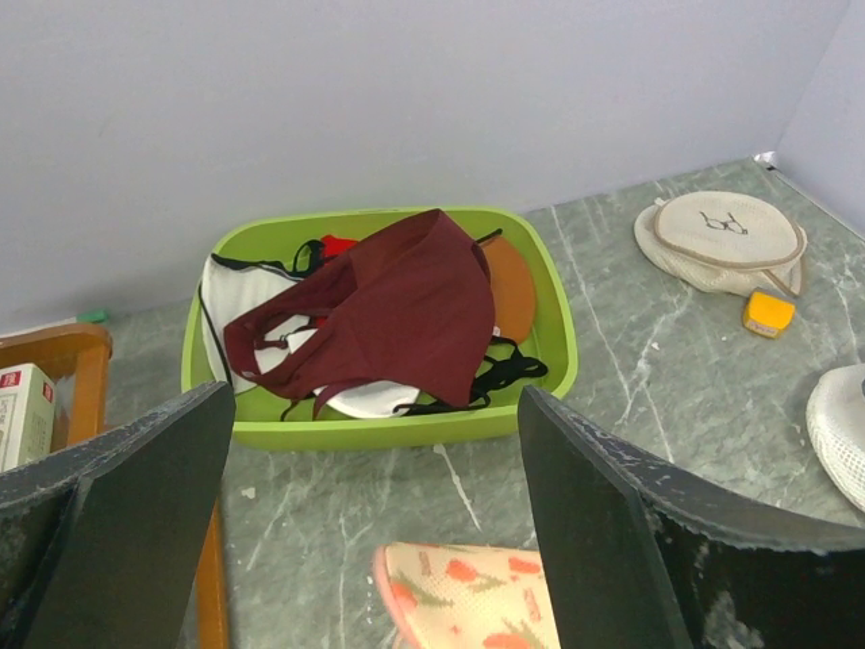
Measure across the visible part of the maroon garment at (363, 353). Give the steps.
Physical size ≈ 21.4 cm
Endpoints: (291, 399), (488, 276)
Size in the image = √((488 − 291)² + (399 − 276)²) = 232 px
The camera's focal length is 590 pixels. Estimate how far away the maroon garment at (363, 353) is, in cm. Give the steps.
Distance from the camera = focal length × physical size ÷ size in the image = 590 × 21.4 ÷ 232 = 54.4 cm
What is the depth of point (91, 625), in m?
0.082
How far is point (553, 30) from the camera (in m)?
0.610
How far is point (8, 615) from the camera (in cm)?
6.5
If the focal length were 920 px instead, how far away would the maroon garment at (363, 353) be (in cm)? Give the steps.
Distance from the camera = focal length × physical size ÷ size in the image = 920 × 21.4 ÷ 232 = 84.9 cm
